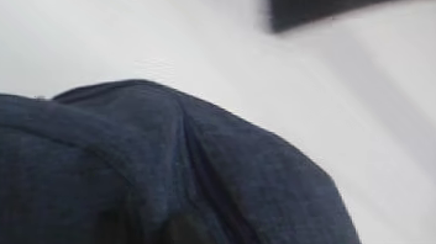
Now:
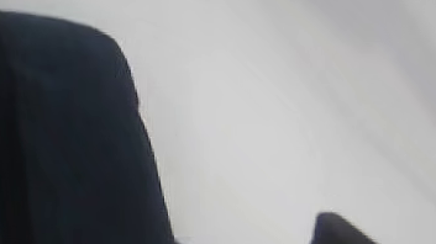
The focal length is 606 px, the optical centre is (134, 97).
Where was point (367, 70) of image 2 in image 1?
[360, 141]
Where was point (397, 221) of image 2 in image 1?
out of view
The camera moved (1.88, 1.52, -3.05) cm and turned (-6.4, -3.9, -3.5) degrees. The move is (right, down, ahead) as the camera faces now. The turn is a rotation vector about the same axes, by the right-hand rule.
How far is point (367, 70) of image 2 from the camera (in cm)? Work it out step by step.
Same point in image 1: (360, 141)
Lens distortion: small
Corrected for the turn = (360, 141) rotated by (6.4, 3.9, 3.5) degrees = (406, 89)
Parallax in x = 406 − 367 = 39 px
Pixels from centre = 406 − 134 = 272 px
Depth = (focal length × move right − pixels from centre × move ahead) / parallax = (606 × 1.88 − 272 × (-3.05)) / 39 = (1139.28 − (-829.6)) / 39 = 1968.88 / 39 = 50.5 cm
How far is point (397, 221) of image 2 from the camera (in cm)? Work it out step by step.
Same point in image 1: out of view, so can't triangulate
Depth ≈ 46.5 cm
